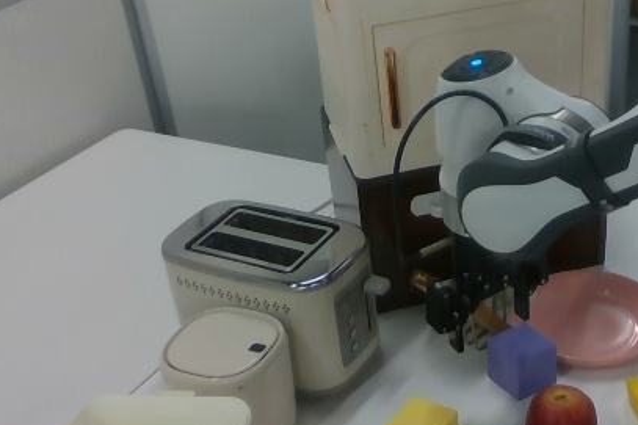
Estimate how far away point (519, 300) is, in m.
1.101
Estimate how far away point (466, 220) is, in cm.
82.8
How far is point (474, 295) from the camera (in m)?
1.035
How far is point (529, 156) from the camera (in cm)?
79.9
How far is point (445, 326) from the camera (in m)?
1.040
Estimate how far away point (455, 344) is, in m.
1.072
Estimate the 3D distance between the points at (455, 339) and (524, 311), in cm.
9.3
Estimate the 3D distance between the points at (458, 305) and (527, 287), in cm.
8.7
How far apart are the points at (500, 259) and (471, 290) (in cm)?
6.0
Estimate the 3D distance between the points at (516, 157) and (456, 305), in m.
0.285
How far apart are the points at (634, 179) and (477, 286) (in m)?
0.330
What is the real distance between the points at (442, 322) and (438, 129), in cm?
22.8
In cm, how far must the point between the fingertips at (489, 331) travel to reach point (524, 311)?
4.6
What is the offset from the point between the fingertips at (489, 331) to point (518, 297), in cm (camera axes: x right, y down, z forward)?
3.2, -4.0, -0.2
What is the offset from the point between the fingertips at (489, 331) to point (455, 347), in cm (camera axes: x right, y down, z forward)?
-4.2, 1.5, -2.9
